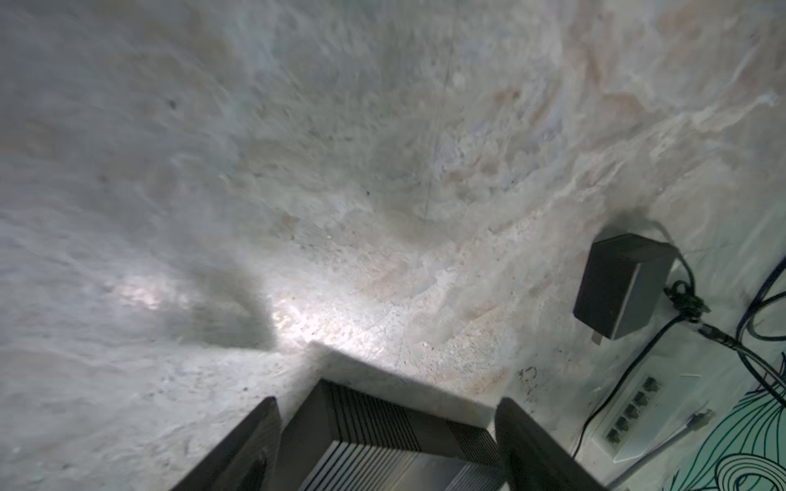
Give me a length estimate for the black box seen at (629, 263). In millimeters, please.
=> 57 mm
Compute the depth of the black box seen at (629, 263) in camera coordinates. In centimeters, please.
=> 14.4 cm
